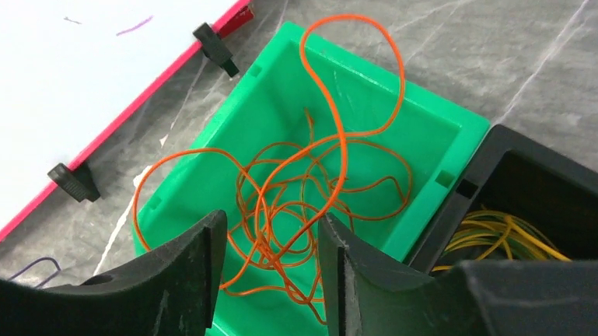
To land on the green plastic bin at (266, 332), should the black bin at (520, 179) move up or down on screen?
down

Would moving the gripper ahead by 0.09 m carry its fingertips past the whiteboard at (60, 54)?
no

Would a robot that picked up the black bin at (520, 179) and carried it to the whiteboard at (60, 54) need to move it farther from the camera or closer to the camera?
farther

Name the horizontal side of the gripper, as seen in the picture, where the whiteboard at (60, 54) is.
left

